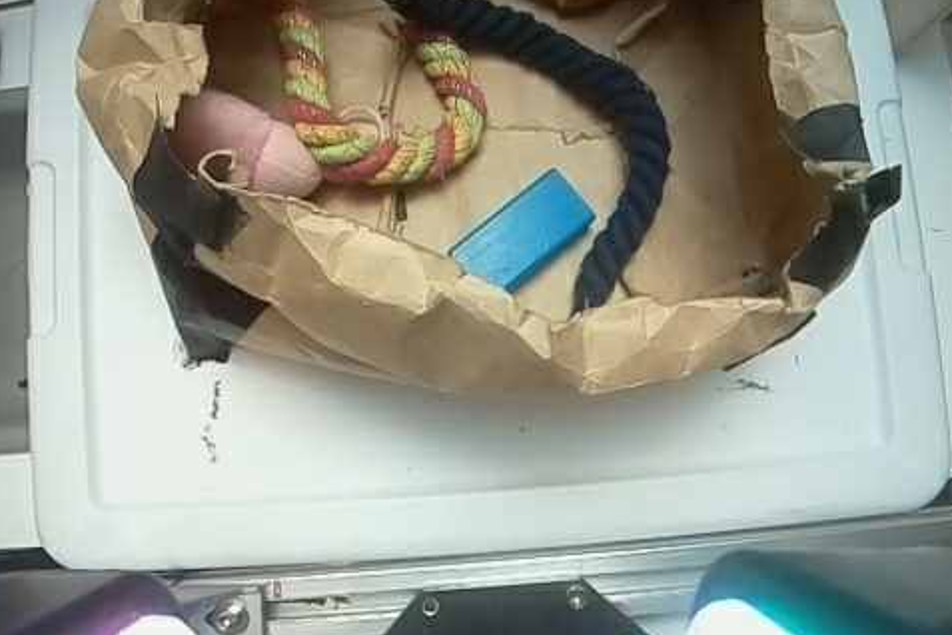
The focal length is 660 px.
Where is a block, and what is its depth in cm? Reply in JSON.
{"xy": [521, 228], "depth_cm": 28.7}
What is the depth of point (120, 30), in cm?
20.5
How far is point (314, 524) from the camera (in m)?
0.28
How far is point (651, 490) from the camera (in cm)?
27.6
